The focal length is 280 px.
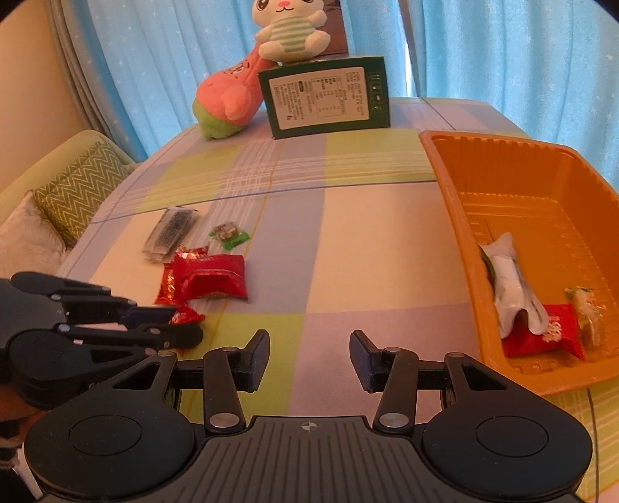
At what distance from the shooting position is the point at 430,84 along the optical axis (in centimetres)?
58.6

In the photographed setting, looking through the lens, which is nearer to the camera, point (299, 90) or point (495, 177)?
point (495, 177)

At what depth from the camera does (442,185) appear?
194mm

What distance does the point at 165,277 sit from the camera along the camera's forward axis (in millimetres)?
249

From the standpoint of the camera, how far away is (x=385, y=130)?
428 mm

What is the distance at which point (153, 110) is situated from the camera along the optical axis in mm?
986

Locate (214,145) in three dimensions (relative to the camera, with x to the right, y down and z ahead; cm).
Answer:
(-18.0, -23.8, 51.0)

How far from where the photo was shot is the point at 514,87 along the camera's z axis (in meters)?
0.48

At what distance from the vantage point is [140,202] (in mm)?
411

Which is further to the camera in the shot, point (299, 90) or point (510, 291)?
point (299, 90)

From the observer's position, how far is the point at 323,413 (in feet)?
0.54

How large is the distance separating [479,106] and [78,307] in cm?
74.1

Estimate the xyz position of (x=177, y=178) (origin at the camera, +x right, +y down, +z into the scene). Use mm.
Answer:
(-218, -151, 437)

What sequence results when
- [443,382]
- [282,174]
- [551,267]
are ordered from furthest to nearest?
[282,174]
[551,267]
[443,382]

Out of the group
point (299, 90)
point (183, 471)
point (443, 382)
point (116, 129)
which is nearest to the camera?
point (183, 471)

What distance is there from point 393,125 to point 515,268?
0.35 metres

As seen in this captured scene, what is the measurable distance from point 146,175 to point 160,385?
54.8 centimetres

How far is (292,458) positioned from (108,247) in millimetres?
413

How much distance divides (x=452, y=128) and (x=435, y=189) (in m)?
0.21

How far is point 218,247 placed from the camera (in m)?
0.29

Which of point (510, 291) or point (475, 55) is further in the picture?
point (475, 55)

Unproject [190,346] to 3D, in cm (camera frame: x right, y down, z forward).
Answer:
(-8.9, 6.0, 20.3)

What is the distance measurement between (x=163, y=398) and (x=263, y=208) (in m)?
0.28
